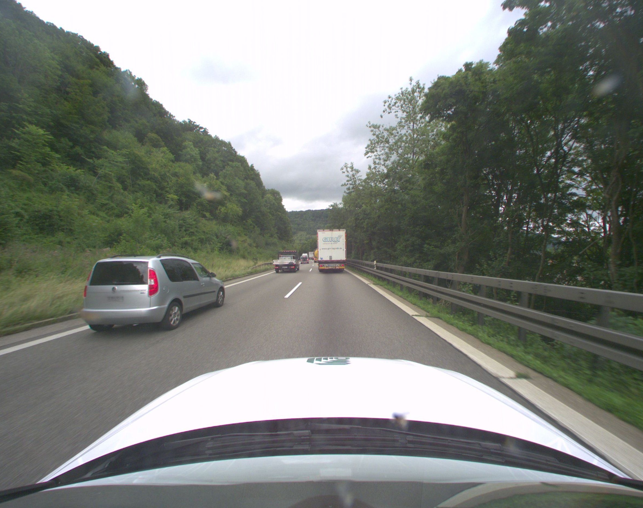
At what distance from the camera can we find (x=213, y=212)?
6838 cm

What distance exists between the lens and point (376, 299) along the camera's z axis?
368 inches

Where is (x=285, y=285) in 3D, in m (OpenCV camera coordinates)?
(-1.94, 1.67, 14.21)

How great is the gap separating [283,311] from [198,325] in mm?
2229

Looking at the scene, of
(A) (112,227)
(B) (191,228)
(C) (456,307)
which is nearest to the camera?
(C) (456,307)

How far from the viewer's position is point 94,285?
13.4 feet

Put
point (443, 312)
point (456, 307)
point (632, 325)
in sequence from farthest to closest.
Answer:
1. point (456, 307)
2. point (443, 312)
3. point (632, 325)

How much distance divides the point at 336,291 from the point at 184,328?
275 inches

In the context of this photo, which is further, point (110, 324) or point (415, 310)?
point (415, 310)

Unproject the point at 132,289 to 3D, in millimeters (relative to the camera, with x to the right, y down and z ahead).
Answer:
(-3260, 597, 4590)

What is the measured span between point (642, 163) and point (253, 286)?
14.2m

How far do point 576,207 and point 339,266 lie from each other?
15.5 meters

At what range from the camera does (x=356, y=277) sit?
1829 cm

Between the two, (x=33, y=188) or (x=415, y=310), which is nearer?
(x=415, y=310)

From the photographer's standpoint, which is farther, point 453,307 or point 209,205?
point 209,205

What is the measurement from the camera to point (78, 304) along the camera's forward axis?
4063 millimetres

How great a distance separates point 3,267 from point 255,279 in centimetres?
1112

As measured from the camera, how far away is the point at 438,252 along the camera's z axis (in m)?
17.6

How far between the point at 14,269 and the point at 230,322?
9.47 meters

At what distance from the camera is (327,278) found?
17945mm

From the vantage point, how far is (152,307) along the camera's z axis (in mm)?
5038

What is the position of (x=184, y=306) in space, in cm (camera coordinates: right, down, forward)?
(-321, 121, 620)

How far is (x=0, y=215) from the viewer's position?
18465mm
